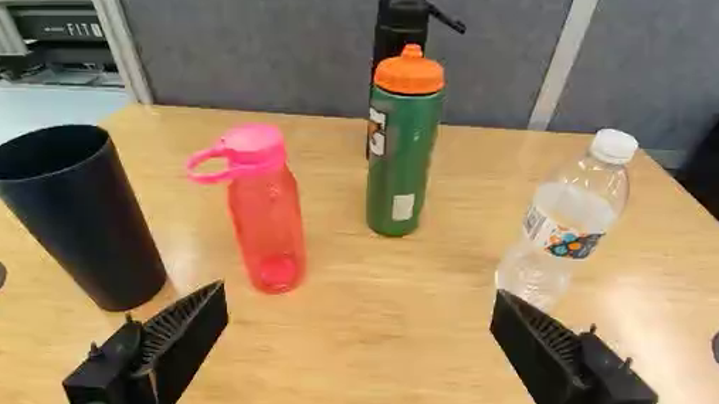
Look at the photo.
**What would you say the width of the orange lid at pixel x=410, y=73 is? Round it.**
approximately 6 cm

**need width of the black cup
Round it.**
approximately 8 cm

